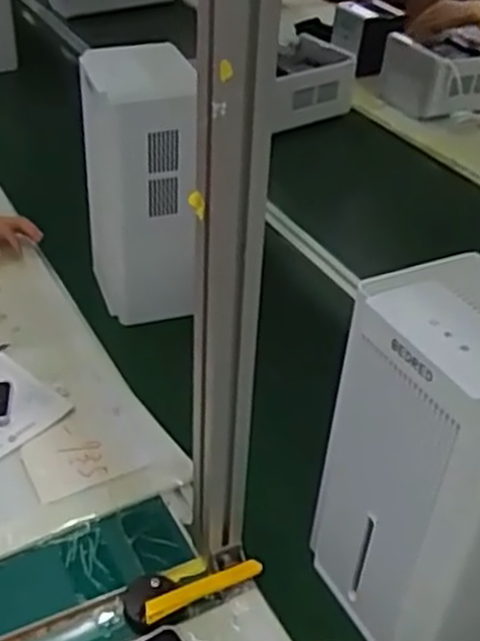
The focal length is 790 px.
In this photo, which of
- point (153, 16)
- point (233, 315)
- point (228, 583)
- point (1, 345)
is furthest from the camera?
point (153, 16)

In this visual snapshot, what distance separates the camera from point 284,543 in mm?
1529

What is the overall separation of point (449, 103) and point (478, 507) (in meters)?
1.35

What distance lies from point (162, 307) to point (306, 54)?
96.3 centimetres

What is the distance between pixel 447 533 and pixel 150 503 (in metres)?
0.37

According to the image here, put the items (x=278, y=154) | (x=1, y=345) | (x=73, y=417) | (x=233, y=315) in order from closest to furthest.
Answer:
(x=233, y=315)
(x=73, y=417)
(x=1, y=345)
(x=278, y=154)

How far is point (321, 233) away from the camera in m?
1.59

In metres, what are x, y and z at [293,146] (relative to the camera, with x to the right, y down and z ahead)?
(0.117, -0.388, 1.824)

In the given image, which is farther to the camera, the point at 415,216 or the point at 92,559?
the point at 415,216

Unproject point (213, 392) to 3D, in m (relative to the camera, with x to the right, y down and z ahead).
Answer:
(-0.026, 0.069, 0.757)

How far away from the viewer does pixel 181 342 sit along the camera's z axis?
1235mm

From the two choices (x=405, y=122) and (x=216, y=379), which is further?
(x=405, y=122)

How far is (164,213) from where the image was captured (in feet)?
3.71

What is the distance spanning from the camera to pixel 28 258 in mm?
1332

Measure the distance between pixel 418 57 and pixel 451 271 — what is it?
4.238 ft

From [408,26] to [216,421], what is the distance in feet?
4.65

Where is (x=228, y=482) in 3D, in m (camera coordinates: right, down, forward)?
(-0.012, 0.166, 0.807)

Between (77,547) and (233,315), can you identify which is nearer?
(233,315)

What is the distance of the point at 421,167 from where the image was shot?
5.528 ft

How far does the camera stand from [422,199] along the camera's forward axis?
1.59 meters

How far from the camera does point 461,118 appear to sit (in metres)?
1.80

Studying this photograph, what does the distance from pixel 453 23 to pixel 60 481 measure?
1464 mm

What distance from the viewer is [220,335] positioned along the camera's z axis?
71.2 centimetres
